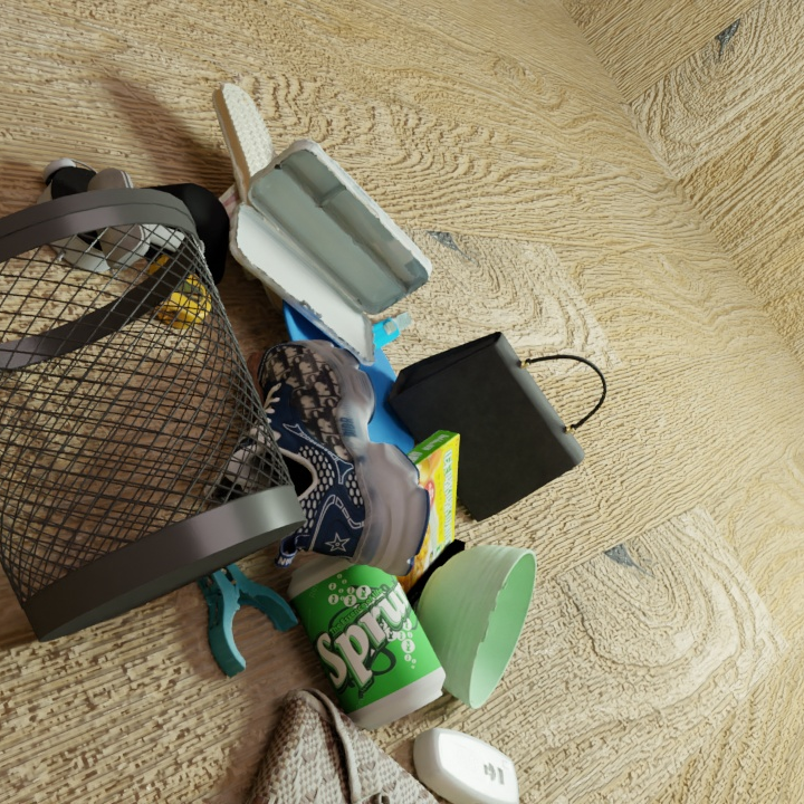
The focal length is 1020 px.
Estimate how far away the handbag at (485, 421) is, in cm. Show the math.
Edge pixels: (420, 441), (566, 355)
Actual size across the line of sight ~ 17.9 cm
Size in the image = sqrt((566 - 420)**2 + (441 - 355)**2) = 169 px
Distance from the camera = focal length * actual size / size in the image = 1020 * 17.9 / 169 = 108.0 cm
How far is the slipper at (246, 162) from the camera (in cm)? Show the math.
Edge pixels: (250, 96), (269, 300)
Actual size across the line of sight ~ 21.9 cm
Size in the image = sqrt((269 - 250)**2 + (300 - 96)**2) = 205 px
Distance from the camera = focal length * actual size / size in the image = 1020 * 21.9 / 205 = 109.0 cm
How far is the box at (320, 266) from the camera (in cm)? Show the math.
Edge pixels: (251, 175), (391, 306)
Actual size across the line of sight ~ 19.1 cm
Size in the image = sqrt((391 - 251)**2 + (306 - 175)**2) = 192 px
Distance from the camera = focal length * actual size / size in the image = 1020 * 19.1 / 192 = 101.5 cm
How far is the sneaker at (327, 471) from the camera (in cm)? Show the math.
Edge pixels: (285, 342), (285, 567)
Actual size across the line of sight ~ 18.5 cm
Size in the image = 567 - 342 = 225 px
Distance from the camera = focal length * actual size / size in the image = 1020 * 18.5 / 225 = 83.9 cm
